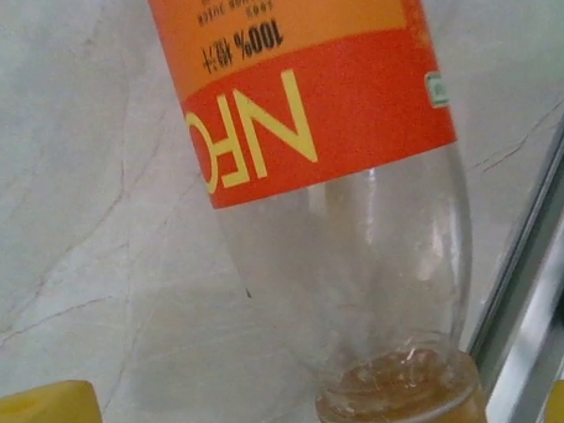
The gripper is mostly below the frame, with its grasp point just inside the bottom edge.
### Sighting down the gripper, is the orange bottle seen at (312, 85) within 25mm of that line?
No

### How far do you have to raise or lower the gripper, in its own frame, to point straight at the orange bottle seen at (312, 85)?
Up: 57mm

